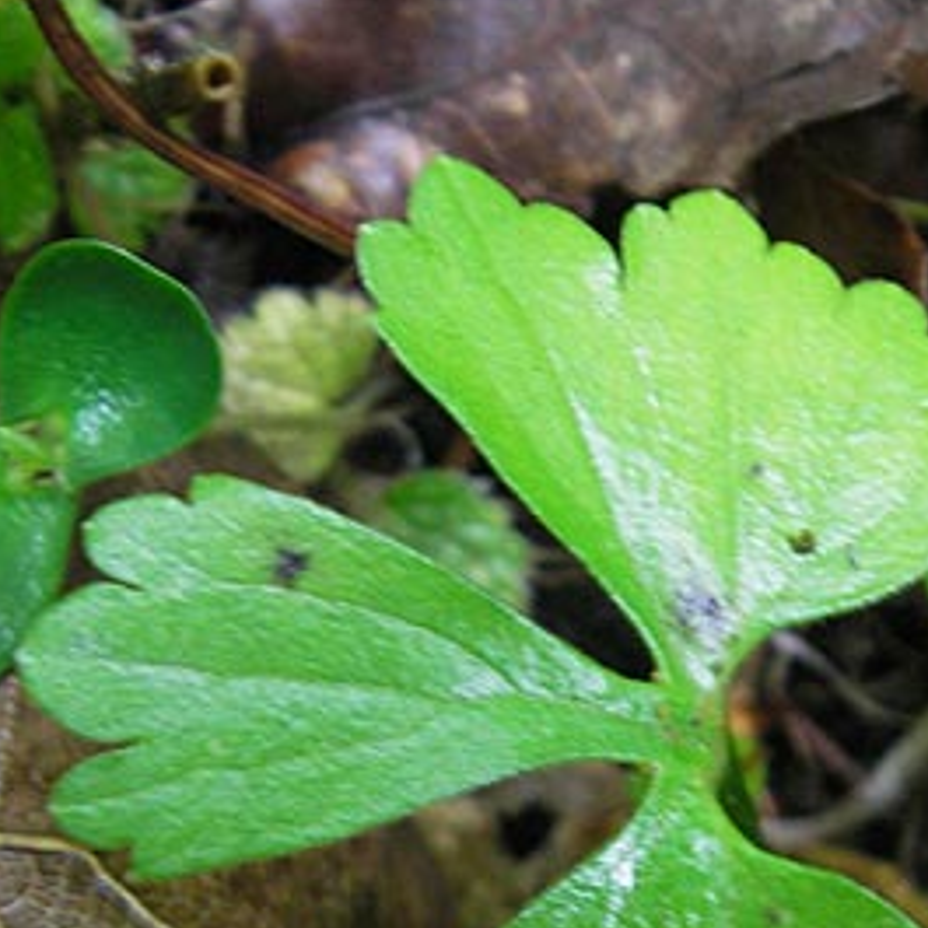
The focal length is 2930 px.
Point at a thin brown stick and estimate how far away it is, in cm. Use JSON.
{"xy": [176, 145], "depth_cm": 12.2}
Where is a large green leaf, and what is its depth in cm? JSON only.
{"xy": [435, 691], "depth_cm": 10.7}
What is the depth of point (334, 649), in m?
0.107
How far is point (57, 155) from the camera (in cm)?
12.4
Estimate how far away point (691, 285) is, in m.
0.114
